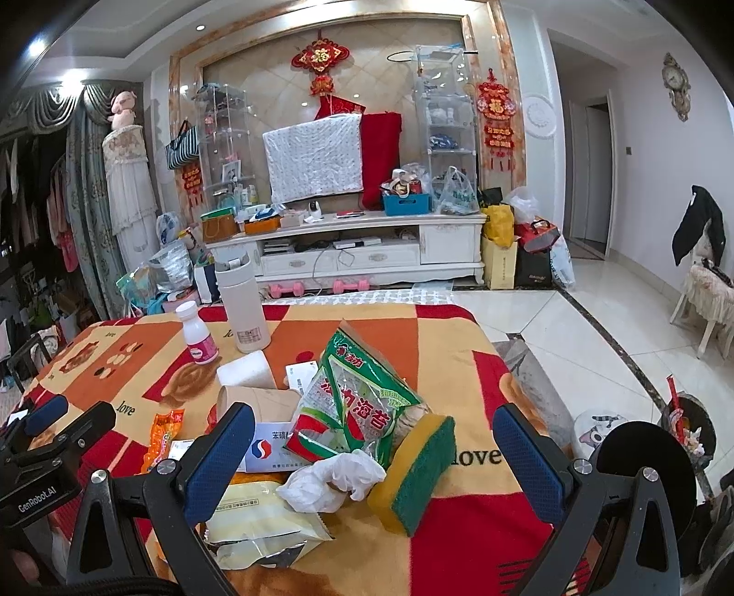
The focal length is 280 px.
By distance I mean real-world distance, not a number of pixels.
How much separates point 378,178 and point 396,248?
538 millimetres

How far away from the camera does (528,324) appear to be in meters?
1.331

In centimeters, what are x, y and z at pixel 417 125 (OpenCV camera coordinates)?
(34.3, -143.1, 163.4)

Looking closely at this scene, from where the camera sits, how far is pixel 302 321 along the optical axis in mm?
527

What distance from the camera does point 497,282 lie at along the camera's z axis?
1.705 meters

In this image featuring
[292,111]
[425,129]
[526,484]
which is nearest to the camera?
[526,484]

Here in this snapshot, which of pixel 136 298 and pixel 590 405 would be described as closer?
pixel 590 405

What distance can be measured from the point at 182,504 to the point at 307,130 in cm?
221.0

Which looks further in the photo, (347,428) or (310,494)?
(347,428)

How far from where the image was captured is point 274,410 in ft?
0.811

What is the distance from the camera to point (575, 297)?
5.137 feet

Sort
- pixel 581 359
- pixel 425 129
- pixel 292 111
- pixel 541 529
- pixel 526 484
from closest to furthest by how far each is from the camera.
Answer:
pixel 526 484, pixel 541 529, pixel 581 359, pixel 425 129, pixel 292 111

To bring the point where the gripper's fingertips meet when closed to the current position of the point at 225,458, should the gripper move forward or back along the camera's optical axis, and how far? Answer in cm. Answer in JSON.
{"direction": "back", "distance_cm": 5.1}

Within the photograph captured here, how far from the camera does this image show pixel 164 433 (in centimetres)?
28.1

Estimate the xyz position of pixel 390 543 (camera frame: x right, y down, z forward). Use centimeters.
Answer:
(1.7, 18.0, 18.3)

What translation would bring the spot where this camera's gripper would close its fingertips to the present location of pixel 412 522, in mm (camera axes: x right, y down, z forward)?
(32, 118, 52)

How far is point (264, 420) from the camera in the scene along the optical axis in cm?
23.0

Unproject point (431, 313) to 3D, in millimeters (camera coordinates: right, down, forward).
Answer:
(113, -21, 505)

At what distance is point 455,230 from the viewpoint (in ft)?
5.341

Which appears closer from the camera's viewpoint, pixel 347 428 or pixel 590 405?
pixel 347 428

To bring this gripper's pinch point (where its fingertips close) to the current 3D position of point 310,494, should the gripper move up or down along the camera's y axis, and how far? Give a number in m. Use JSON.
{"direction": "down", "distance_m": 0.089}

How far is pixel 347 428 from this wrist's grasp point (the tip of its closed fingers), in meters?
0.111

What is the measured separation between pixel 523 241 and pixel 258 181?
200.7 cm

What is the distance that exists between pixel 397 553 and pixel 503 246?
175.0 centimetres

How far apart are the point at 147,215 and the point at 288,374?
2574 millimetres

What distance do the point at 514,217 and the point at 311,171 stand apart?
1451 millimetres

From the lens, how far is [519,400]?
12.31 inches
